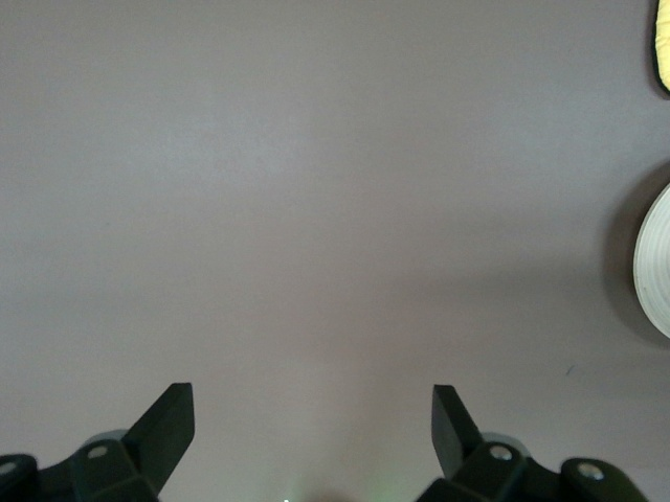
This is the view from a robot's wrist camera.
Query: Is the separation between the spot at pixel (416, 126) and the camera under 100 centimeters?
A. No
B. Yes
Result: B. Yes
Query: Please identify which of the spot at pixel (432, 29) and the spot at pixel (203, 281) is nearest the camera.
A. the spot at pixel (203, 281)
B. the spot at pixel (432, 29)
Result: B. the spot at pixel (432, 29)
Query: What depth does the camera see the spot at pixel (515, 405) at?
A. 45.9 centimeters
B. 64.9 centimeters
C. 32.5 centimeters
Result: B. 64.9 centimeters
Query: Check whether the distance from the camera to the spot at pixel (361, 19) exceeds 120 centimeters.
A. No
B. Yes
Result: A. No
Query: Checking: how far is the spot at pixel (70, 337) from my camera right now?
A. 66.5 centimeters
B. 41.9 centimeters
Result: A. 66.5 centimeters
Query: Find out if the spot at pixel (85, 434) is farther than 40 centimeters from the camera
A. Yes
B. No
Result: A. Yes
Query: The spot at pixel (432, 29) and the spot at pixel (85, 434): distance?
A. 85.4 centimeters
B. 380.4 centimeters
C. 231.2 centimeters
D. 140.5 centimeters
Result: A. 85.4 centimeters
